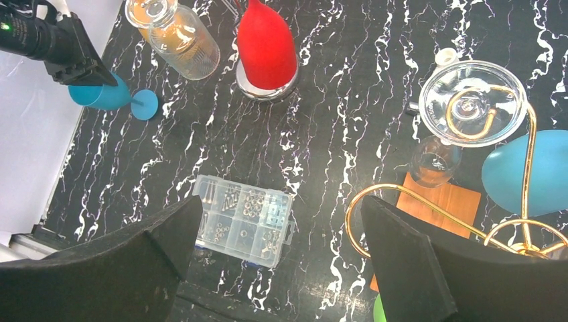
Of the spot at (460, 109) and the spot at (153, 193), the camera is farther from the spot at (153, 193).
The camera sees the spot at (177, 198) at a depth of 0.638 meters.
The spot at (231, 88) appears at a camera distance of 0.660 meters.
